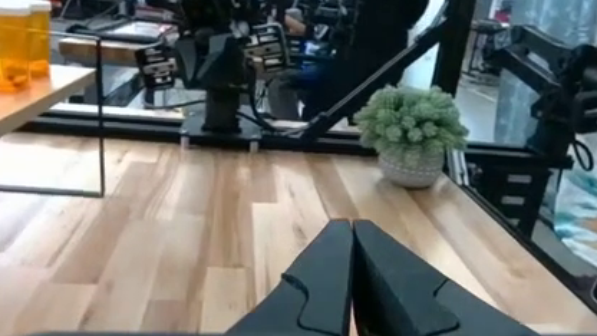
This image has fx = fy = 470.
Prompt: Which of the spot at (91, 293) or the spot at (116, 218) is the shorter distance from the camera?
Response: The spot at (91, 293)

Prompt: For this image, is the spot at (214, 162) less than 1 meter away from the camera? (yes/no)
Response: Yes

Prompt: For the spot at (541, 180) and the spot at (205, 289), whose distance to the camera is larger?
Response: The spot at (541, 180)

Prompt: is the spot at (574, 200) further away than 1 meter from cam
(yes/no)
Response: Yes

Prompt: For this image, determine the depth of the spot at (359, 217). Measure in metres.
Response: 0.567 meters

Prompt: Can you estimate how far the spot at (91, 293) is from the spot at (574, 200) (metres)?
Response: 2.484 meters

